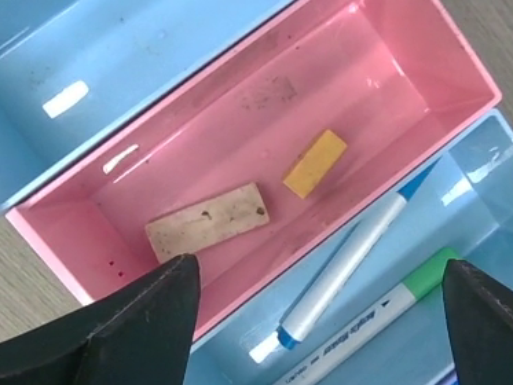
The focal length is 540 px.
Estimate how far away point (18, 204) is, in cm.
17.8
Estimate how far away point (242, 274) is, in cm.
23.0
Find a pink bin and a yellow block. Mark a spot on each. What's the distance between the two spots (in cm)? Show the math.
Pink bin: at (369, 62), depth ≈ 26.4 cm
Yellow block: at (314, 165), depth ≈ 24.2 cm
Difference in the image plane ≈ 5.8 cm
Depth difference = 26.4 - 24.2 = 2.2 cm
Straight-line distance = √(difference in the image plane² + depth difference²) = √(5.8² + 2.2²) = 6.2 cm
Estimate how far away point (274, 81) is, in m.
0.26
